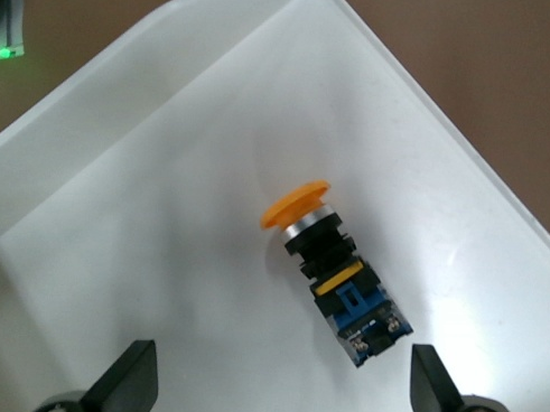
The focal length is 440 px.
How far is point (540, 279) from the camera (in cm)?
20.8
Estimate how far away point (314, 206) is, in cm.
19.0
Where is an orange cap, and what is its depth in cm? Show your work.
Location: (303, 200)
Endpoints: (261, 226), (329, 184)
Size in the image = √((329 - 261)² + (226 - 184)²) = 80 px
Real size ≈ 3.6 cm
Depth = focal length · real size / size in the image = 440 · 3.6 / 80 = 19.8 cm
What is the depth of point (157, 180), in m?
0.235
